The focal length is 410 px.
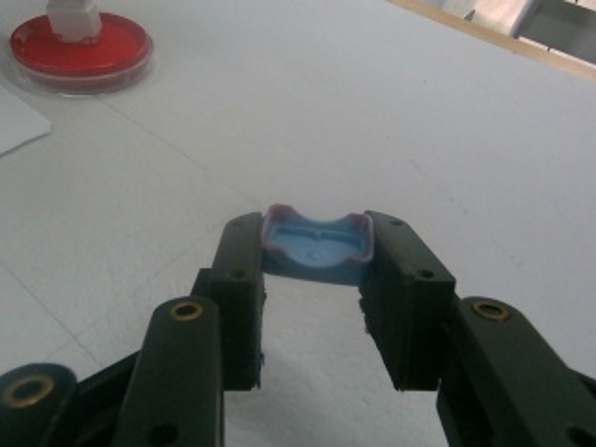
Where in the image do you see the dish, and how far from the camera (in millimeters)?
(81, 49), 225 millimeters

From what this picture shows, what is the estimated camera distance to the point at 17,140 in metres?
0.186

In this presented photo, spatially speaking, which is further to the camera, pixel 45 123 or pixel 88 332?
pixel 45 123

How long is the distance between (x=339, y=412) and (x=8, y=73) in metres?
0.248

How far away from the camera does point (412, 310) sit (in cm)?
6.9

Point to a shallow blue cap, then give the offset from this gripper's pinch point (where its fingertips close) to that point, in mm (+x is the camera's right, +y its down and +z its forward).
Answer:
[317,244], offset (1, -2, -29)

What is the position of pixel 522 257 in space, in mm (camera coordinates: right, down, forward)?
(104, 16, 192)

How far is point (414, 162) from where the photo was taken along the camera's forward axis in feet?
0.746

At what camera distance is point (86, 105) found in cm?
21.3

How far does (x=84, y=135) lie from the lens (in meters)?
0.198

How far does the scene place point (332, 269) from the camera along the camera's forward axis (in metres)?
0.081

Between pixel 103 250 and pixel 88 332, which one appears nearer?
pixel 88 332

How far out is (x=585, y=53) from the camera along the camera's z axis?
4.678ft

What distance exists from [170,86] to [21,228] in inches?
4.82

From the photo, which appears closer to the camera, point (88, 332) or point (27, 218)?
point (88, 332)

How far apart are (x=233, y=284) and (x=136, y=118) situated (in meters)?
0.181

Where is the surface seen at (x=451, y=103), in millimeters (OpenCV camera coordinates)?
(103, -81, 279)

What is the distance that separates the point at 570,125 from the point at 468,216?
0.145 meters

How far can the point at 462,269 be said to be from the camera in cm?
18.1
